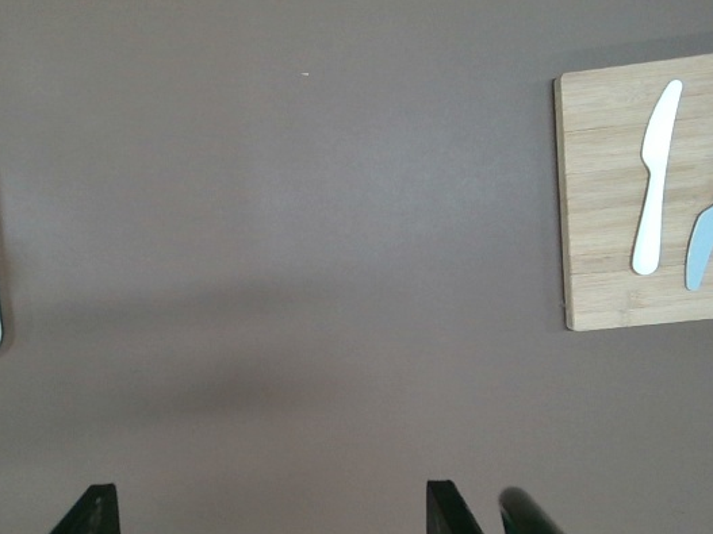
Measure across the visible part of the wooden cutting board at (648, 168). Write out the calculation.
Actual size ~ 23.8 cm
Edges: (644, 63), (654, 323)
Size in the image = sqrt((654 - 644)**2 + (323 - 63)**2) = 260 px
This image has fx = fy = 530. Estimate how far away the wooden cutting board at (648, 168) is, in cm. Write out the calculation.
Depth = focal length * actual size / size in the image = 530 * 23.8 / 260 = 48.5 cm
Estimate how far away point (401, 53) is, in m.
0.486
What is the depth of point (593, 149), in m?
0.476
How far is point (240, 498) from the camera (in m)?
0.550
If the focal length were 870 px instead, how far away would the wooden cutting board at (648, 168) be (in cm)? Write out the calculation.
Depth = focal length * actual size / size in the image = 870 * 23.8 / 260 = 79.6 cm
